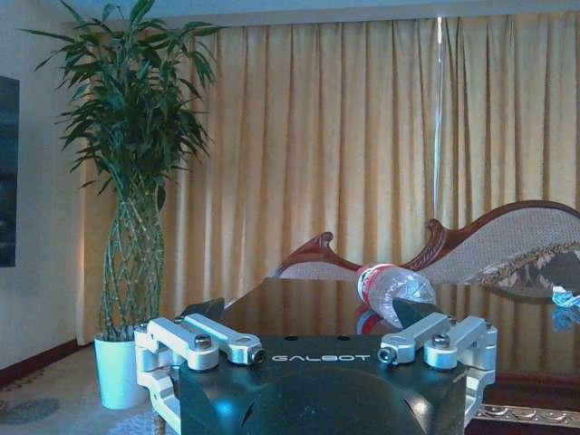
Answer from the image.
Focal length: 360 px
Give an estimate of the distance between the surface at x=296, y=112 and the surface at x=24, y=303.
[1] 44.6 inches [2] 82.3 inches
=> 2
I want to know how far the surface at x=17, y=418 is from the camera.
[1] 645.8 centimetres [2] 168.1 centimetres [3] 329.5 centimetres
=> 2
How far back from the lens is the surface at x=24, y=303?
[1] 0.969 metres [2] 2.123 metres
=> 2
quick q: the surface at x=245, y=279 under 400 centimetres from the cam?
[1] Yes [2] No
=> 1
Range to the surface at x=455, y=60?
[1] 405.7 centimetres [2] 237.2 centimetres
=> 2
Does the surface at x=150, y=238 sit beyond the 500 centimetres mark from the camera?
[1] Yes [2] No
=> 2
